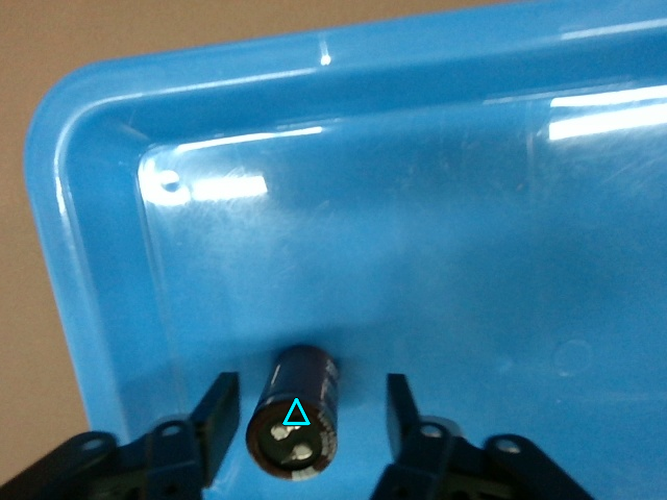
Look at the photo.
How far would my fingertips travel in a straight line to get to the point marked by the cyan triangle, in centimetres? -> 3.5
